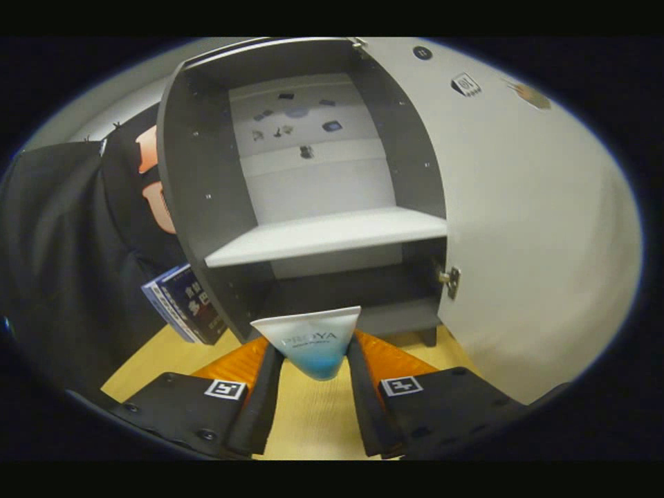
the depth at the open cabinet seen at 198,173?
Around 35.5 centimeters.

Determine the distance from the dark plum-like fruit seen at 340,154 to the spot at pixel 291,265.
I'd need a view that shows the dark plum-like fruit, and this one doesn't.

